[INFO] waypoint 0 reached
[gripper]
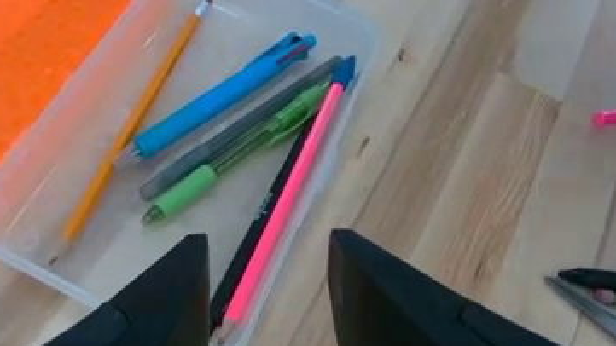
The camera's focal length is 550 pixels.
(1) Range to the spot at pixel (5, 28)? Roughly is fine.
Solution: 31cm
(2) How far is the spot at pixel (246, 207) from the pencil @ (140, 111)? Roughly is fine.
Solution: 8cm
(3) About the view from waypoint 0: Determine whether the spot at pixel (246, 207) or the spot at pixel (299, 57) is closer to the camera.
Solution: the spot at pixel (246, 207)
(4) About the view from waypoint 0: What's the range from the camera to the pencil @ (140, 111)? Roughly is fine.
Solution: 29cm
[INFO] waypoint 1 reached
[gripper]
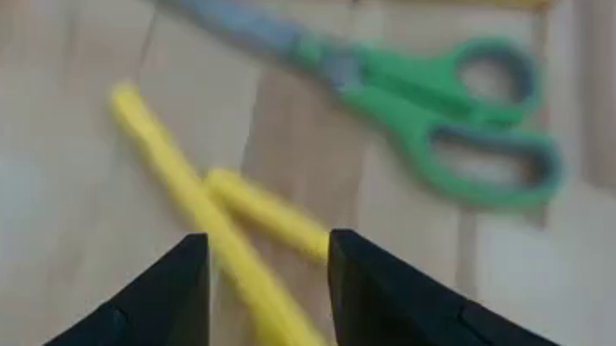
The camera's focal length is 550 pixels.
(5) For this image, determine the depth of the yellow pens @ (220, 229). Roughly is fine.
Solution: 18cm
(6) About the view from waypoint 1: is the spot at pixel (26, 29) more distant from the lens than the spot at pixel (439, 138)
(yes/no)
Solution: no
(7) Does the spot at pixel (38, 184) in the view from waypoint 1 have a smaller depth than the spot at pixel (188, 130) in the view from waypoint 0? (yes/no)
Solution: yes
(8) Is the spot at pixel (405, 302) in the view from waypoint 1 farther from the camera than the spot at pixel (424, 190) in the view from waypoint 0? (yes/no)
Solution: no
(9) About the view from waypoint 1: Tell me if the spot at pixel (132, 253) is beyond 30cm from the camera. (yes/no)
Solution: no
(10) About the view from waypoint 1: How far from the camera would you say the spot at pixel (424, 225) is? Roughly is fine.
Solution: 22cm
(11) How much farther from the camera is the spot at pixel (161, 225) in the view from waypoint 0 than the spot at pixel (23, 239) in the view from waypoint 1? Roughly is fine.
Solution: 12cm
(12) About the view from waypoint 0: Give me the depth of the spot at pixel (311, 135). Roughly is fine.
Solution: 30cm
